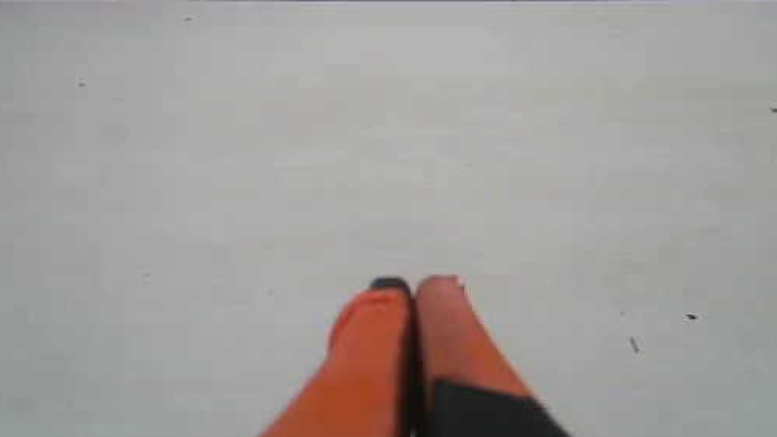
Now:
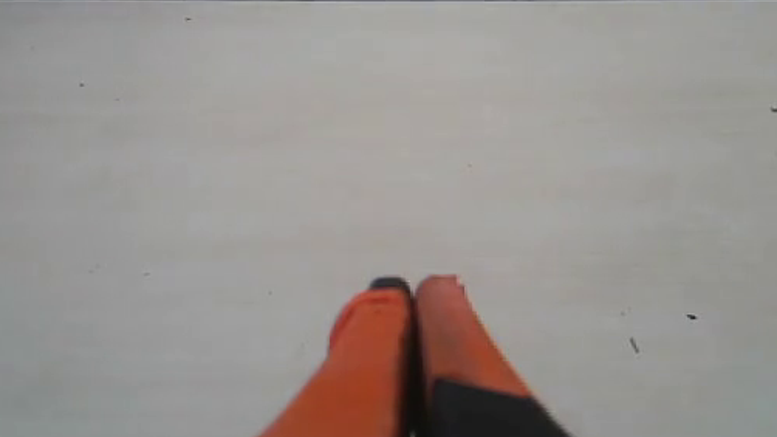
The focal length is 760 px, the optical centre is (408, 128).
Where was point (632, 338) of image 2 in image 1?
[632, 338]
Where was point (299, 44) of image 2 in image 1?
[299, 44]
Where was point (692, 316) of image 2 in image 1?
[692, 316]
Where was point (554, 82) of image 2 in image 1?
[554, 82]
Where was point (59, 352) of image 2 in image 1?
[58, 353]
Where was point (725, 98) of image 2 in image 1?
[724, 98]
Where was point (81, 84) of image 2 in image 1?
[80, 84]
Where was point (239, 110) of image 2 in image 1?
[238, 111]
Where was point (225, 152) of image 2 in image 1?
[224, 153]
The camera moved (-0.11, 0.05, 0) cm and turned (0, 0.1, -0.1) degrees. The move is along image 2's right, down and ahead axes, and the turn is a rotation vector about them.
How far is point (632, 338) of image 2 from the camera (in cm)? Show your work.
Match in image 1: (632, 338)
Lens distortion: small
Without the rotation = (632, 338) rotated by (0, -0.1, 0.1) degrees = (630, 338)
Parallax in x = 630 - 632 = -2 px, too small to triangulate
Estimated depth: about 35.8 cm
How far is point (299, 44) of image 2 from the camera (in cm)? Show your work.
Match in image 1: (299, 44)
Lens distortion: small
Without the rotation = (299, 44) rotated by (0, -0.1, 0.1) degrees = (298, 44)
Parallax in x = 298 - 299 = -1 px, too small to triangulate
Estimated depth: about 62.6 cm
